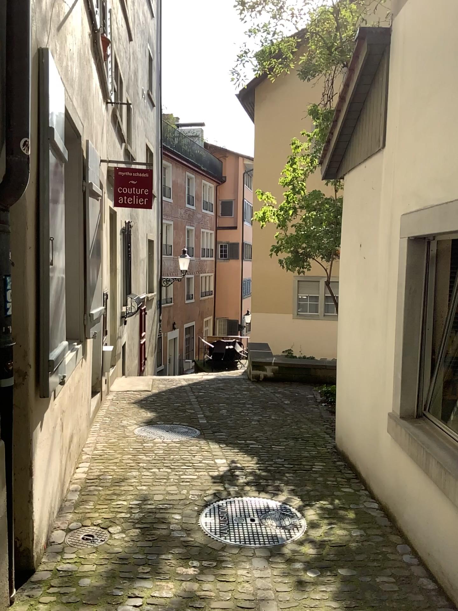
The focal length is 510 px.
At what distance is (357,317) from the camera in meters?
4.32

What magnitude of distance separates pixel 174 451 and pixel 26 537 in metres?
2.24

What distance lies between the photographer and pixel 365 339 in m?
4.06

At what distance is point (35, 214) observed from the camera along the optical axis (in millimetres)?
2531

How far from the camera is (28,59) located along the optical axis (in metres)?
2.25

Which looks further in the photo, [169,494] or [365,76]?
[365,76]

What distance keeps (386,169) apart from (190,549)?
2.76 m

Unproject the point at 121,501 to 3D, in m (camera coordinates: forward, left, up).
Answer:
(3.56, 0.76, -1.38)

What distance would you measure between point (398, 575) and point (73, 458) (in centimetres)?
264

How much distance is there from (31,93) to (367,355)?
292 cm

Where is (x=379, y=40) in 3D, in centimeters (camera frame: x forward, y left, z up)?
(375, -110, 194)

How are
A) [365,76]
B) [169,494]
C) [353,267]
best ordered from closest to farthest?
1. [169,494]
2. [365,76]
3. [353,267]

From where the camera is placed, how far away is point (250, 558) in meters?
2.86

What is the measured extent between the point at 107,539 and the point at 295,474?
175 cm

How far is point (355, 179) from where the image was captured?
14.8 feet

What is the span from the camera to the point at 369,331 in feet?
12.9

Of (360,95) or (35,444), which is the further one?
(360,95)

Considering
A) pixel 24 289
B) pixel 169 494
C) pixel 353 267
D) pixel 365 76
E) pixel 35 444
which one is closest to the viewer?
pixel 24 289

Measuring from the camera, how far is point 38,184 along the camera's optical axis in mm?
2500

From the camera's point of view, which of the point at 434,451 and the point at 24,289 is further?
the point at 434,451

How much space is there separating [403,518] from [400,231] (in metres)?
1.76

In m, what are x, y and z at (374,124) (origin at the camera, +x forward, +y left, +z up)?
(3.81, -1.08, 1.34)

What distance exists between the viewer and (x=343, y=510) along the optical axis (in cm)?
350
